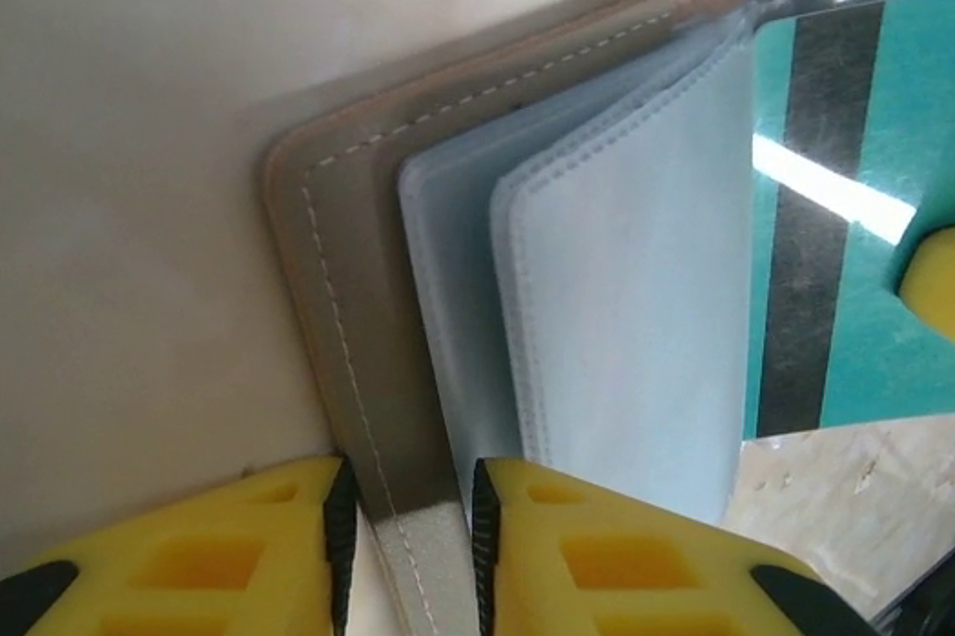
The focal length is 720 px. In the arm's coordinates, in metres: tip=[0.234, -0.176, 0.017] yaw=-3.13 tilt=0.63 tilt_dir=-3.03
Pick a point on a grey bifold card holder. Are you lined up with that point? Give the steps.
Grey bifold card holder: at (513, 232)
Going straight down, the gripper lands at: (405, 480)
Offset right in the image ≈ 0.008 m
Offset up in the image ≈ 0.037 m
Image right, in the arm's axes = (cos(yaw), sin(yaw)) = (cos(-3.13), sin(-3.13)) = (-1.000, -0.012)
Image up, in the arm's axes = (-sin(yaw), cos(yaw)) = (0.012, -1.000)
Move = offset right × image right + offset up × image up = 0.008 × (-1.000, -0.012) + 0.037 × (0.012, -1.000) = (-0.008, -0.037) m
Goal = tip + move = (0.234, -0.176) + (-0.008, -0.037) = (0.226, -0.213) m
Length of the move = √((-0.008)² + (-0.037)²) = 0.038 m
Lined up (within 0.02 m)? 0.038 ≥ 0.02, so no
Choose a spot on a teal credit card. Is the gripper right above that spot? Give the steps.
Teal credit card: at (881, 95)
Going straight down, the gripper lands at: (405, 480)
Offset right in the image ≈ 0.078 m
Offset up in the image ≈ 0.045 m
Image right, in the arm's axes = (cos(yaw), sin(yaw)) = (cos(-3.13), sin(-3.13)) = (-1.000, -0.012)
Image up, in the arm's axes = (-sin(yaw), cos(yaw)) = (0.012, -1.000)
Move = offset right × image right + offset up × image up = 0.078 × (-1.000, -0.012) + 0.045 × (0.012, -1.000) = (-0.077, -0.046) m
Goal = tip + move = (0.234, -0.176) + (-0.077, -0.046) = (0.157, -0.222) m
Length of the move = √((-0.077)² + (-0.046)²) = 0.090 m
Lined up (within 0.02 m)? 0.090 ≥ 0.02, so no
